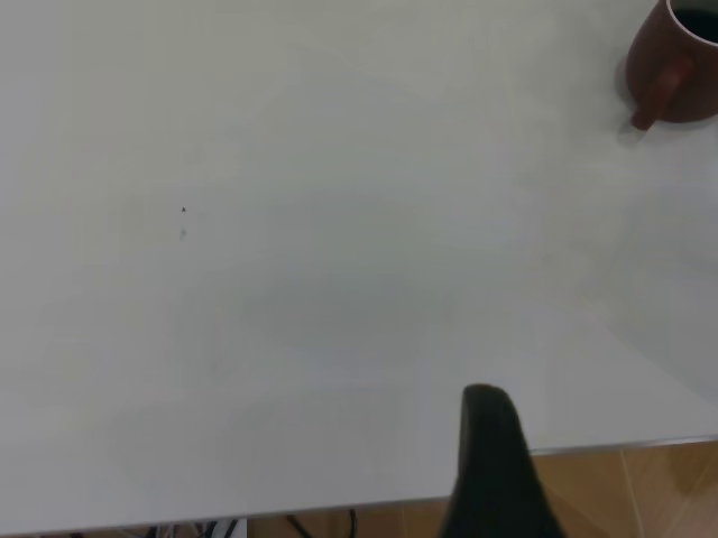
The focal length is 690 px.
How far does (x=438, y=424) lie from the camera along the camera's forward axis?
1.549ft

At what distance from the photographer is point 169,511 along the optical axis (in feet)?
1.474

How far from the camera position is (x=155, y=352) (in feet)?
1.622

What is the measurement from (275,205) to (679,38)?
1.053ft

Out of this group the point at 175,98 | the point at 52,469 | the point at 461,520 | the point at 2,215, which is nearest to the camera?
the point at 461,520

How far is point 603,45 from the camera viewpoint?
2.009 feet

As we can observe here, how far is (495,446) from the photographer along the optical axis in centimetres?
10.2

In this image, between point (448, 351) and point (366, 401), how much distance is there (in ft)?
0.228

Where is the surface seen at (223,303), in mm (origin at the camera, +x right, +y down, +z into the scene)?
(-106, 19, 510)

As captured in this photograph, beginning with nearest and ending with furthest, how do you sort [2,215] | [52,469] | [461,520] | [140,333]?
[461,520] → [52,469] → [140,333] → [2,215]

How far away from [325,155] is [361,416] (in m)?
0.219

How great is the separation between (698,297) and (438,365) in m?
0.200

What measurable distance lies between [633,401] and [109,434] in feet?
1.179

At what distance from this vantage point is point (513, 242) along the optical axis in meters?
0.530

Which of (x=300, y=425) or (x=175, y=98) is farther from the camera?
(x=175, y=98)

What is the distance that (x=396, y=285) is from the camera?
1.692 feet

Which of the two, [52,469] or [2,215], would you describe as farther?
[2,215]

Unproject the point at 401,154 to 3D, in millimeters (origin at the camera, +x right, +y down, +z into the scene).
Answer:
(28, -102, 566)

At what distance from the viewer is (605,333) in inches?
19.65

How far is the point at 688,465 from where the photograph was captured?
1.402 meters

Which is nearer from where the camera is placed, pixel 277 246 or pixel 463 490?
pixel 463 490

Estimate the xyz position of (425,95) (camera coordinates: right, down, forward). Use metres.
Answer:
(0.051, -0.156, 0.590)

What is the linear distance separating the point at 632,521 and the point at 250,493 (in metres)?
1.135
